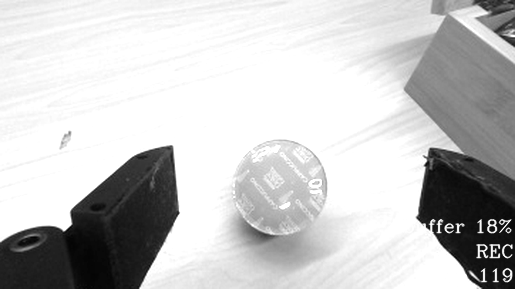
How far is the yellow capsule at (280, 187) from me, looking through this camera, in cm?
17 centimeters

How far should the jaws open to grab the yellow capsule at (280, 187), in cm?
5 centimeters

